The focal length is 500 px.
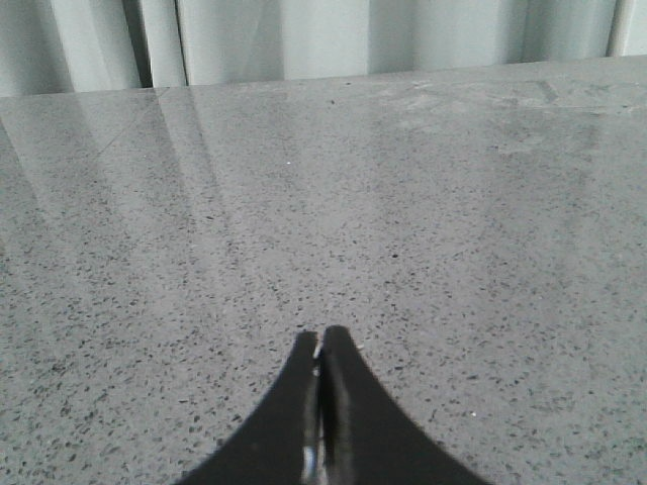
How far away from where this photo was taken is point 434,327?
0.221m

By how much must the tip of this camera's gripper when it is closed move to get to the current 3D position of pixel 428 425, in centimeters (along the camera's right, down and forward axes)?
(3.5, 3.7, 6.1)

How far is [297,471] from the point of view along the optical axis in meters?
0.063

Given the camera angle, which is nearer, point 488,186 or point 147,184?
point 488,186

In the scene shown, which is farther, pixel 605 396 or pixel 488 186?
pixel 488 186

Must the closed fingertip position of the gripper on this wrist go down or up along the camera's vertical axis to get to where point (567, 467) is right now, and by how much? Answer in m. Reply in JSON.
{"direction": "down", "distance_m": 0.044}

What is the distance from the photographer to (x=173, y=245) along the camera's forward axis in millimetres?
297

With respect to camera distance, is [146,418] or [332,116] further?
[332,116]

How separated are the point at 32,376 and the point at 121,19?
0.522 m

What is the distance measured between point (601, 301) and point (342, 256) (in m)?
0.126

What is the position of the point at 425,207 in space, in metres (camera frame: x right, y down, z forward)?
(0.067, -0.015, 0.317)

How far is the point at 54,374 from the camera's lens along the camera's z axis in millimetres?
211

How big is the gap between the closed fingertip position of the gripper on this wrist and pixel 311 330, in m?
0.107

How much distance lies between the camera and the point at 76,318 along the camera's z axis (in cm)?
24.2

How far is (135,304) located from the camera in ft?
0.817

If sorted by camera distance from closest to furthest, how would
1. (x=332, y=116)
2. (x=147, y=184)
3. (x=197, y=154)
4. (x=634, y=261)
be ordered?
1. (x=634, y=261)
2. (x=147, y=184)
3. (x=197, y=154)
4. (x=332, y=116)

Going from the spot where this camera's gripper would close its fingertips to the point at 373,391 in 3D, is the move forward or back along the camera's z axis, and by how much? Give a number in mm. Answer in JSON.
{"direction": "back", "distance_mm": 32}

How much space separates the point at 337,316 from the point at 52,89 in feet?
2.024

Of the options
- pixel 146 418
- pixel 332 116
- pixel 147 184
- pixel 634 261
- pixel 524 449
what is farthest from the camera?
pixel 332 116

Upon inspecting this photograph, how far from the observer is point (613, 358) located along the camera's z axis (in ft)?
0.652

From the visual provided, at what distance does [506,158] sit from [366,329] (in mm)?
218

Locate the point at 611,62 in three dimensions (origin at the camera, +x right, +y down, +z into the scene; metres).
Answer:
(0.344, -0.199, 0.593)

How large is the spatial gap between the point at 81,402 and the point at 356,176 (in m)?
0.234

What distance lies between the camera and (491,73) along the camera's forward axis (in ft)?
1.937

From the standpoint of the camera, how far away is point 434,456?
0.066m

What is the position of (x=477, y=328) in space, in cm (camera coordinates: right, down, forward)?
(6.9, 4.3, 21.8)

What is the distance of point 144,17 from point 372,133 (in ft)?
1.118
